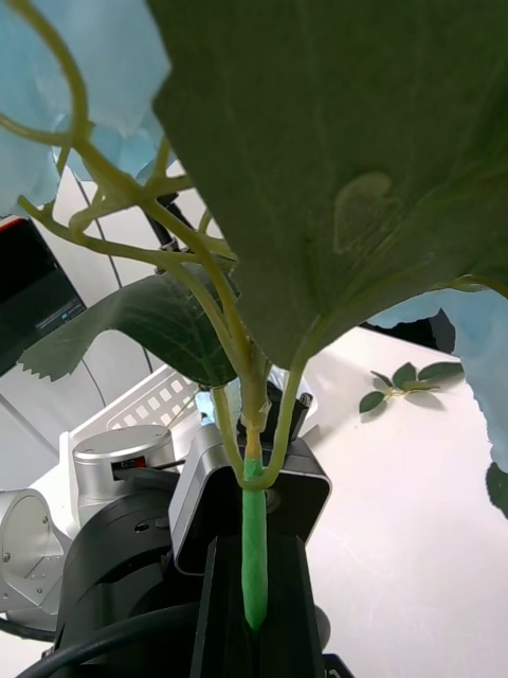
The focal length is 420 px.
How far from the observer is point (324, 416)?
2.000 feet

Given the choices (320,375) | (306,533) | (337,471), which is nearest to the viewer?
(306,533)

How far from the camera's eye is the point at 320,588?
410 millimetres

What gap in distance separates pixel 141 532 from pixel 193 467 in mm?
73

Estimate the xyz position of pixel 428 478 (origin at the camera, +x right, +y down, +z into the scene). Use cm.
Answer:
(19.6, 15.0, 45.1)

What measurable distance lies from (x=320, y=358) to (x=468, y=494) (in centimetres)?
36.0

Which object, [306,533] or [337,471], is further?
[337,471]

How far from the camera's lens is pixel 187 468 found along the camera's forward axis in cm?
13.3

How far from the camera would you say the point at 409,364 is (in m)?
0.61

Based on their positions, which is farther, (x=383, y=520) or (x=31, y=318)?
(x=31, y=318)

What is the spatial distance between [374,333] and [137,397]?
1.410 feet

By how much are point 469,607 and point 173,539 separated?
13.04 inches

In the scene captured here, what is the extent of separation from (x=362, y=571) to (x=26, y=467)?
196.0cm

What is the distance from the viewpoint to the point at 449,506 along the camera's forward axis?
414 millimetres

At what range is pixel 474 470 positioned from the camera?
43.1cm

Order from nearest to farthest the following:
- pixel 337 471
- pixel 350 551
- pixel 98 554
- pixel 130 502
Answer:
pixel 98 554
pixel 130 502
pixel 350 551
pixel 337 471

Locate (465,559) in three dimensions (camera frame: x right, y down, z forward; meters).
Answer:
(0.193, 0.196, 0.368)

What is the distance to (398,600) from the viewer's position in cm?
36.8

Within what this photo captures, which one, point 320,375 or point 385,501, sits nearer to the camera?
point 385,501

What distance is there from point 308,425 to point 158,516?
39.7 cm

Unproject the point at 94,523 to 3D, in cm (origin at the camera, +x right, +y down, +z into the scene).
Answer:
(-7.6, 9.1, 20.5)

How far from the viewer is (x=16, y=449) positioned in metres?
1.91

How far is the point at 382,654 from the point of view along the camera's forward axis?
0.34 metres
